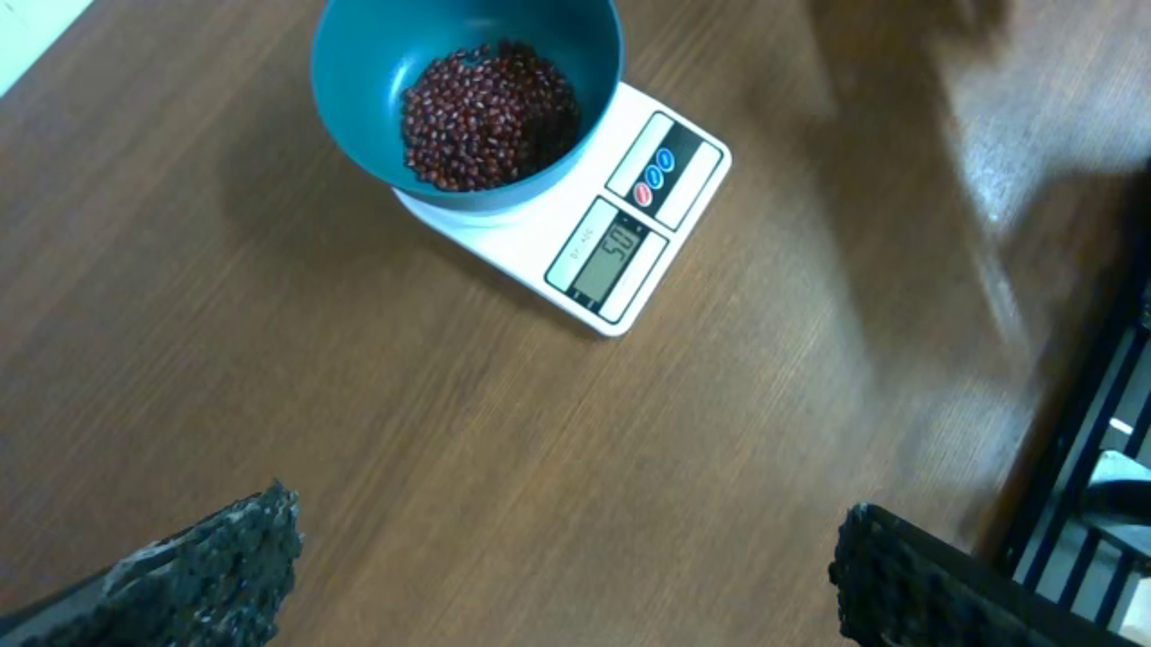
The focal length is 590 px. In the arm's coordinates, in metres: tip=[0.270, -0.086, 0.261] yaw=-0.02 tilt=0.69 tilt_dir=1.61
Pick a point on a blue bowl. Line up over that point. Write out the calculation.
Blue bowl: pixel (382, 36)
Where the gripper would land: (597, 482)
Offset right in the picture ≈ -0.129 m
Offset up in the picture ≈ 0.262 m
Picture right, in the arm's axes = (cos(yaw), sin(yaw)) = (cos(-0.02), sin(-0.02)) = (1.000, -0.020)
Picture up, in the arm's axes = (-sin(yaw), cos(yaw)) = (0.020, 1.000)
Move = offset right × picture right + offset up × picture up = -0.129 × (1.000, -0.020) + 0.262 × (0.020, 1.000) = (-0.124, 0.265) m
Target = tip + move = (0.270, -0.086) + (-0.124, 0.265) = (0.146, 0.179) m
Length of the move = √((-0.124)² + 0.265²) = 0.293 m
Already lined up (within 0.02 m)? 0.293 ≥ 0.02, so no
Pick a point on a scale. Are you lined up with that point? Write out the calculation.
Scale: pixel (588, 241)
Where the gripper would land: (597, 482)
Offset right in the picture ≈ -0.005 m
Offset up in the picture ≈ 0.150 m
Picture right, in the arm's axes = (cos(yaw), sin(yaw)) = (cos(-0.02), sin(-0.02)) = (1.000, -0.020)
Picture up, in the arm's axes = (-sin(yaw), cos(yaw)) = (0.020, 1.000)
Move = offset right × picture right + offset up × picture up = -0.005 × (1.000, -0.020) + 0.150 × (0.020, 1.000) = (-0.002, 0.150) m
Target = tip + move = (0.270, -0.086) + (-0.002, 0.150) = (0.268, 0.064) m
Length of the move = √((-0.002)² + 0.150²) = 0.150 m
Lined up (within 0.02 m)? 0.150 ≥ 0.02, so no
